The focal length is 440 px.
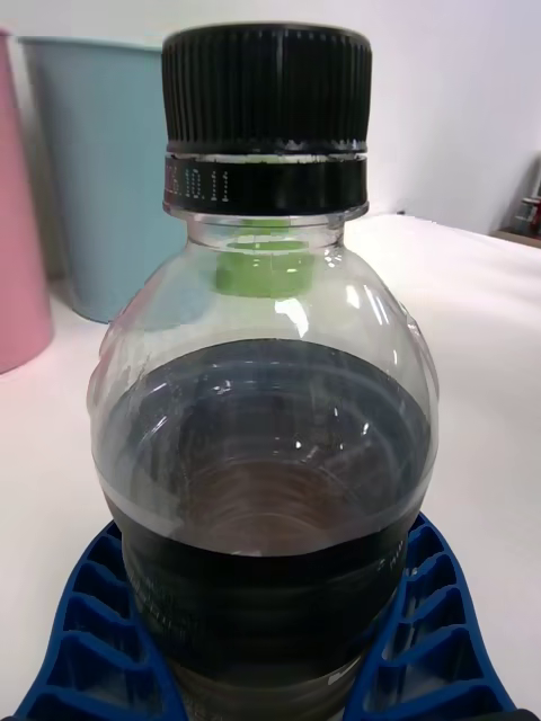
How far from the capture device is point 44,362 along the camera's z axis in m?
0.360

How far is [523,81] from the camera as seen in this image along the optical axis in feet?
3.365

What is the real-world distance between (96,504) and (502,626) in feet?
0.676

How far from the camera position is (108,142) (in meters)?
0.337

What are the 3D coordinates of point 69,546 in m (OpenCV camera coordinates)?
(-0.097, 0.090, 0.215)

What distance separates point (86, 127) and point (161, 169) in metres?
0.061

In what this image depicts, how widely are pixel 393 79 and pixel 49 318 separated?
0.700 meters

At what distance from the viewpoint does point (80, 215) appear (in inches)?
14.62

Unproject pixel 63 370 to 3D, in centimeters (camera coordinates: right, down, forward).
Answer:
(-16.4, 0.6, 35.2)

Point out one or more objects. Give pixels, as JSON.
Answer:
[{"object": "bottle", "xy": [265, 429]}]

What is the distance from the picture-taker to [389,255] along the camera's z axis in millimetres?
686

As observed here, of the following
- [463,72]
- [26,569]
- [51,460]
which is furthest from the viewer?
[463,72]

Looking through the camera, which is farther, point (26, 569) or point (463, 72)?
point (463, 72)

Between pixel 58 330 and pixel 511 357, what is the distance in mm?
426

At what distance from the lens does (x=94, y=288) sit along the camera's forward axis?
1.334 ft

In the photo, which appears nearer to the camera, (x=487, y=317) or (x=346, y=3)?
(x=487, y=317)

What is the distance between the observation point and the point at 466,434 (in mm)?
313

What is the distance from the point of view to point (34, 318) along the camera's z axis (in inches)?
13.98
